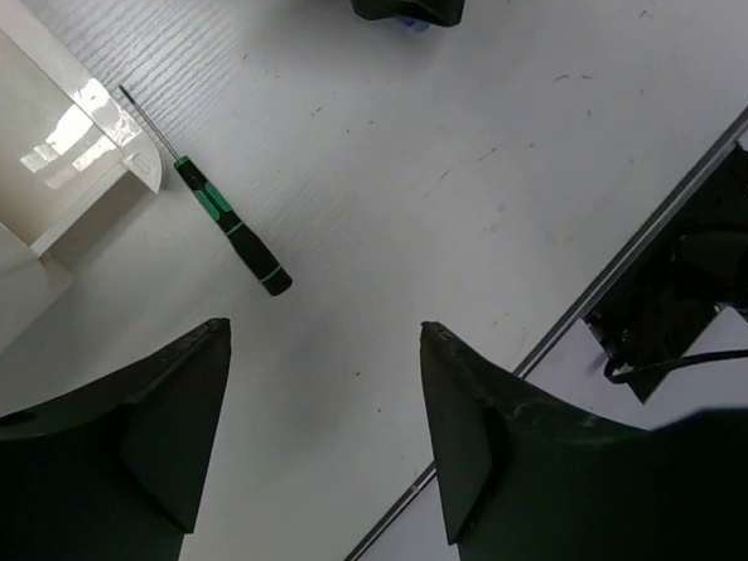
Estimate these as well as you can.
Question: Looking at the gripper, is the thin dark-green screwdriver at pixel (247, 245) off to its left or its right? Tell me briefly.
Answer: Looks like left.

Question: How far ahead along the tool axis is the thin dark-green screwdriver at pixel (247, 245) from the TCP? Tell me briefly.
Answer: Something like 12.1 cm.

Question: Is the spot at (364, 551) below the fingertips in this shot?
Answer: Yes.

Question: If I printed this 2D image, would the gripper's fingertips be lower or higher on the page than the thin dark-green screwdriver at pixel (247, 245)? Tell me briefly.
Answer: The gripper's fingertips are lower in the 2D image.

